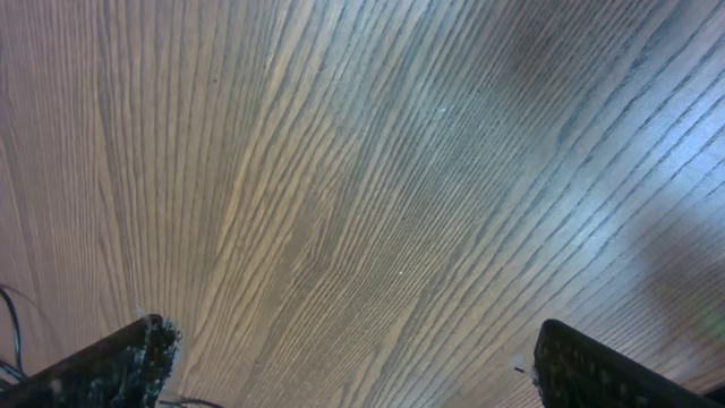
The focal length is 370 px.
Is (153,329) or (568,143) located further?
(568,143)

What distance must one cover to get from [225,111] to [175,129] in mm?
50

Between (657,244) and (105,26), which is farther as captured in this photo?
(105,26)

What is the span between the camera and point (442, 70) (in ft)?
0.66

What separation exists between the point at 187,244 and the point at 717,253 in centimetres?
37.8

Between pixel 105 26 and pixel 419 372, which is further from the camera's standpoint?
pixel 419 372

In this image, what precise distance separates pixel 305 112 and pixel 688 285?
0.26 metres

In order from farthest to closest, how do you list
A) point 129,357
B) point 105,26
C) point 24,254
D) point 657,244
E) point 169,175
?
point 24,254, point 169,175, point 105,26, point 657,244, point 129,357

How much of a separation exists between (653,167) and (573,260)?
0.07 metres

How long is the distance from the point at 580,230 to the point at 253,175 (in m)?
0.22

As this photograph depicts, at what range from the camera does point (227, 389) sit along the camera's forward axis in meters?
0.44

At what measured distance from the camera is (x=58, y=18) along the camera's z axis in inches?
9.83

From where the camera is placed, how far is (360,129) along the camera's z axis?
230mm

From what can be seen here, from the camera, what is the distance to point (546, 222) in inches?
8.91

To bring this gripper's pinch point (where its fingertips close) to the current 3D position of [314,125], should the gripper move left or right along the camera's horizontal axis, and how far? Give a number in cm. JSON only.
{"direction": "left", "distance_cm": 2.9}

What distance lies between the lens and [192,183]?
0.29 meters

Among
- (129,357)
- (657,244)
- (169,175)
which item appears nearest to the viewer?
(129,357)

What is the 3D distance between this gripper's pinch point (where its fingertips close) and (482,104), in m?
0.16

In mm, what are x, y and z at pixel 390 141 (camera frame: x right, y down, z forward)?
(19, -38, 228)

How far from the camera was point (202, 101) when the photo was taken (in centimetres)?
25.1

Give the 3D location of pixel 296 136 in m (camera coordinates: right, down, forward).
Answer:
(-0.042, -0.044, 0.244)

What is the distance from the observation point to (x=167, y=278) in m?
0.36

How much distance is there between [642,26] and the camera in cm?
16.7

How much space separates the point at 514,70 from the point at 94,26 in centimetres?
27.0

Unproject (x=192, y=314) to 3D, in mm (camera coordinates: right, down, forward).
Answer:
(-174, 117, 381)

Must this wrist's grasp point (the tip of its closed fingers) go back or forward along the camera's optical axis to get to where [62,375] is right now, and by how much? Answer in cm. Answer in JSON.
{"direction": "back", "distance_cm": 3.4}

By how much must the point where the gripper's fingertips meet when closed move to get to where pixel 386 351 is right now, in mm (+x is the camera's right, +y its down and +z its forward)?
(25, 98, 231)
